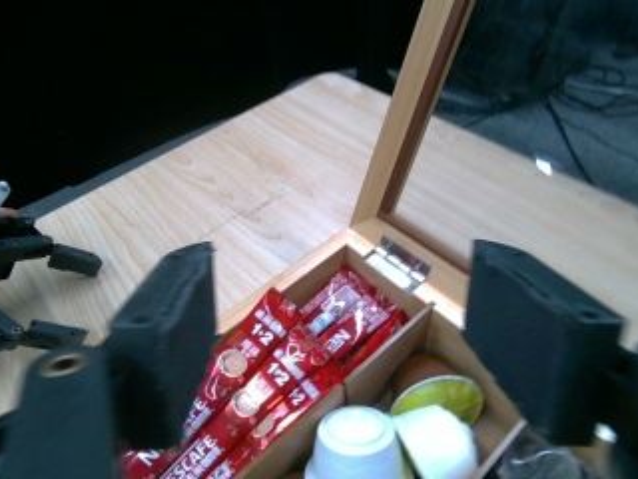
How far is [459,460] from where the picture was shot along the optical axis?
20.3cm

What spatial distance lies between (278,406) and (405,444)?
6.7 centimetres

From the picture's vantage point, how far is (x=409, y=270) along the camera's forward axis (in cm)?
26.4

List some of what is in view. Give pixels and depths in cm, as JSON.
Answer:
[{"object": "sachets", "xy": [282, 368], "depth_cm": 23.6}]

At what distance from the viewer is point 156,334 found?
6.5 centimetres

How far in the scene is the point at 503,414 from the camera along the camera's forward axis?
25.5cm

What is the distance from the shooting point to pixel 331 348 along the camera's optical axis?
256 millimetres

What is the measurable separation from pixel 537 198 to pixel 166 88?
1.040m

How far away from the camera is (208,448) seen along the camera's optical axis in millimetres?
223

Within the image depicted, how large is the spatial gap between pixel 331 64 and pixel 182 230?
50.49 inches

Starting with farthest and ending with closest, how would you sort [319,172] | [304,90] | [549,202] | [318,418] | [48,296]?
[304,90] > [319,172] > [549,202] > [48,296] > [318,418]

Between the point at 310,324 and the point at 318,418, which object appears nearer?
the point at 318,418

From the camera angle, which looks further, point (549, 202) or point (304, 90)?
point (304, 90)

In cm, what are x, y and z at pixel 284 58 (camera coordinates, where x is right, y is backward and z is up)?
(-11.1, -136.3, 57.0)

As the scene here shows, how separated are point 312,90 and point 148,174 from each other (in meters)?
0.236

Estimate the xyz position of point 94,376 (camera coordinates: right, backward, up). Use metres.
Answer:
(-0.031, -0.059, -0.019)

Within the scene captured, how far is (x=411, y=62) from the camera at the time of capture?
0.241 metres

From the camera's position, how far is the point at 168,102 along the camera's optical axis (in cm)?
118.0
